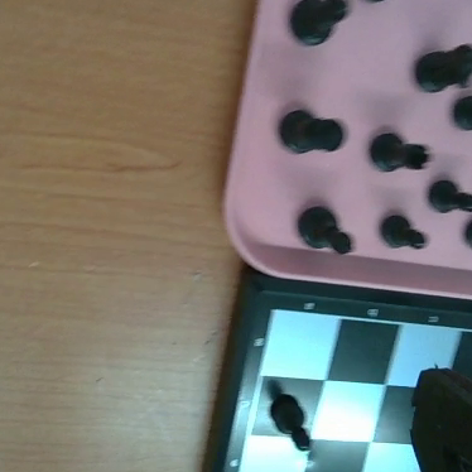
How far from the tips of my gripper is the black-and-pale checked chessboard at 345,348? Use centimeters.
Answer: ~15.6 cm
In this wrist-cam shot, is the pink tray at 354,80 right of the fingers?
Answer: yes
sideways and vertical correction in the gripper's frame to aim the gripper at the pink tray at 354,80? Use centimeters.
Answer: 7.4 cm to the right, then 3.7 cm up
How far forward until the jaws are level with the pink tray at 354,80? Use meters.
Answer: ~0.151 m
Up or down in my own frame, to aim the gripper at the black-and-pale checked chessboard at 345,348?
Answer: down
